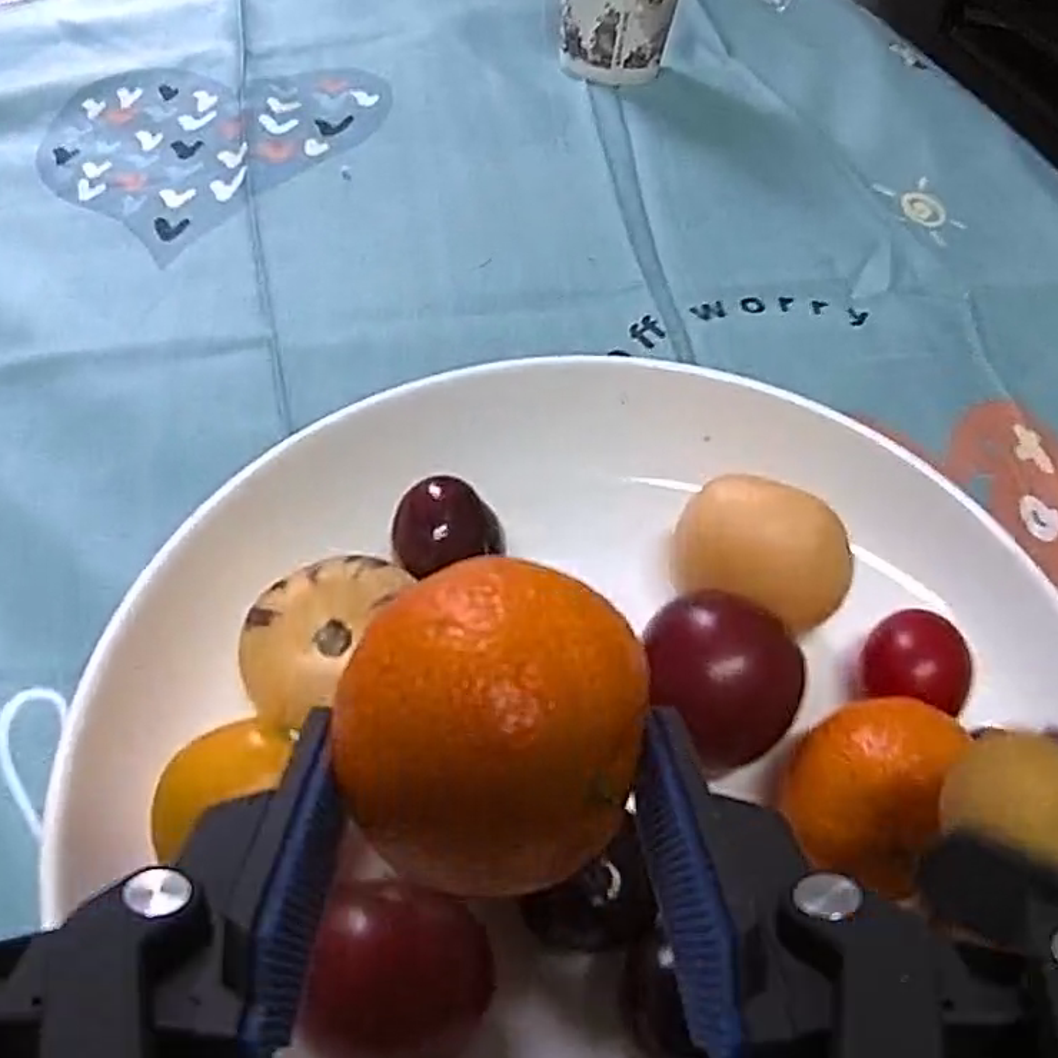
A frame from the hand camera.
Please tell me the depth of the large round orange seen at (491,724) as seen from the camera. [cm] Number only.
9.7
How far from the camera would you say the round white ceramic plate seen at (777,399) is, in cm? Number only.
23.6
Please work out how wide the large round orange seen at (491,724) is. [cm] Number only.
3.9
Please determine how far apart the round white ceramic plate seen at (777,399) and the large round orange seen at (491,724) are. [cm] Number only.
16.9
